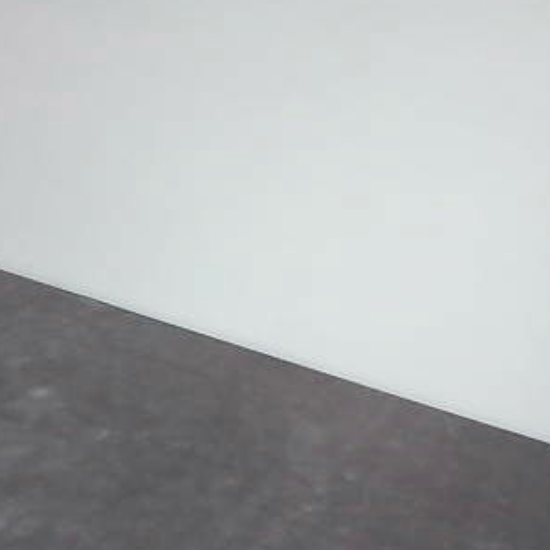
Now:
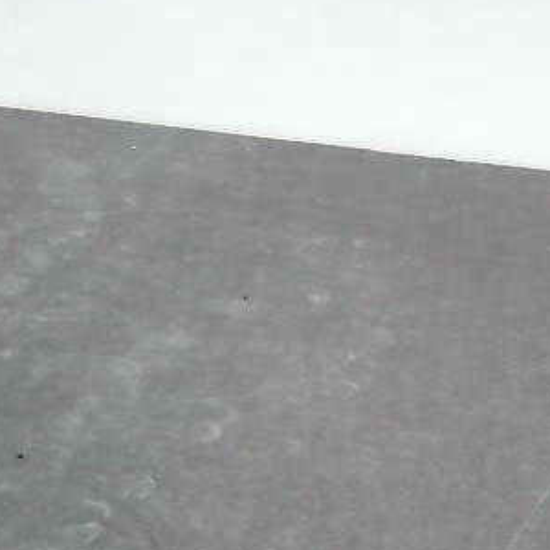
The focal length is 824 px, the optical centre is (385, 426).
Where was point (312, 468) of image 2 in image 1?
out of view
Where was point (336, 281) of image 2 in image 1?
out of view
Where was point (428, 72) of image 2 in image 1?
out of view
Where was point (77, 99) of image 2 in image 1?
[325, 359]
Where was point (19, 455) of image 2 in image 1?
out of view
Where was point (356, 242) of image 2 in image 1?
out of view
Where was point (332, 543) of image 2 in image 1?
out of view
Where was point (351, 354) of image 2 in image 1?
out of view
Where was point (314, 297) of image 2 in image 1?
out of view
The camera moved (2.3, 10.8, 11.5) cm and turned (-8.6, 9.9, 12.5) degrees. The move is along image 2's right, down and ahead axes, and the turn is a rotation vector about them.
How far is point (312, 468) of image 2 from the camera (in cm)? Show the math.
Same point in image 1: out of view, so can't triangulate
Estimated depth ≈ 33.5 cm
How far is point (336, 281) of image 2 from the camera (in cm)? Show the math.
Same point in image 1: out of view, so can't triangulate
Estimated depth ≈ 47.7 cm
